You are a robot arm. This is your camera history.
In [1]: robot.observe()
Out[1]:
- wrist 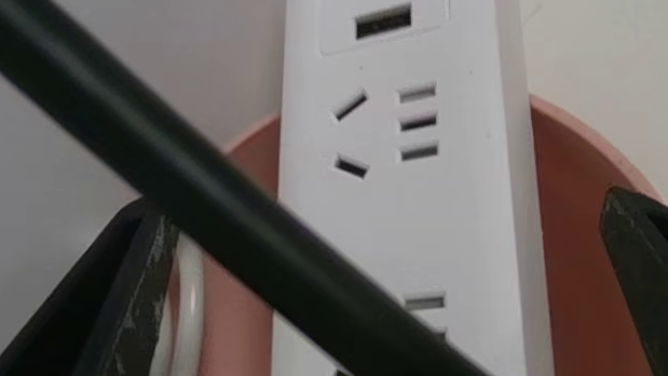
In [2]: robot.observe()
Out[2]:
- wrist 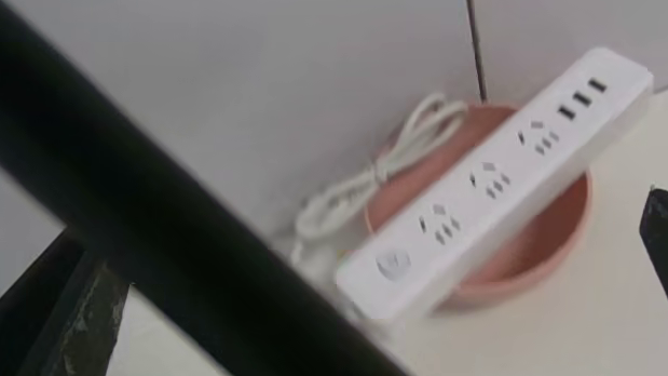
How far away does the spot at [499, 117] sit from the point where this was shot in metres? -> 0.514
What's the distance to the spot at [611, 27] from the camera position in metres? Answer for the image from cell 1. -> 0.251
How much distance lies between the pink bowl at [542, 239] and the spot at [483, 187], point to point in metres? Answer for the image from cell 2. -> 0.085
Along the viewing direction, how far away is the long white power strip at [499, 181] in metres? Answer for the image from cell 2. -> 0.422
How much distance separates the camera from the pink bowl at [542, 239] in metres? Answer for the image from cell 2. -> 0.479
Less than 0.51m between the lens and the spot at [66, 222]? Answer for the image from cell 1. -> Yes
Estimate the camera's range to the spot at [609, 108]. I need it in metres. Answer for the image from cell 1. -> 0.240
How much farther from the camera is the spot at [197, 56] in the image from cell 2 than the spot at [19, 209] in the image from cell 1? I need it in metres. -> 0.087
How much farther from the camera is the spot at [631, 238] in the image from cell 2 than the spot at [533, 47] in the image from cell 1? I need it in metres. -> 0.231
